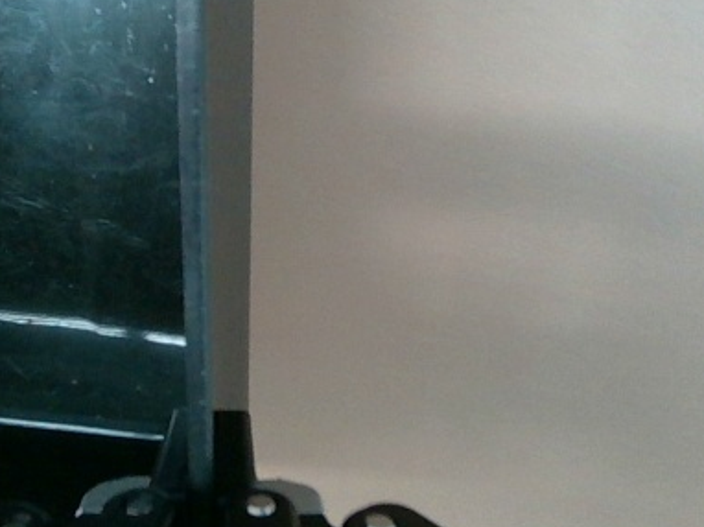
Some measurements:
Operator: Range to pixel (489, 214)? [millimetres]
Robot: 286 millimetres
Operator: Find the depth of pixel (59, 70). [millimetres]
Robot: 197 millimetres
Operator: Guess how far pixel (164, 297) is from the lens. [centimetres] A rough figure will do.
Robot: 23 centimetres
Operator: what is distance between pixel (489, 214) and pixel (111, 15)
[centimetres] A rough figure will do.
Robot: 16 centimetres
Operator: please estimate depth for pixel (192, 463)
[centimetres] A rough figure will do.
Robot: 13 centimetres
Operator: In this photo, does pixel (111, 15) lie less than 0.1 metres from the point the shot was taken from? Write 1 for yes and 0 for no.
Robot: 0
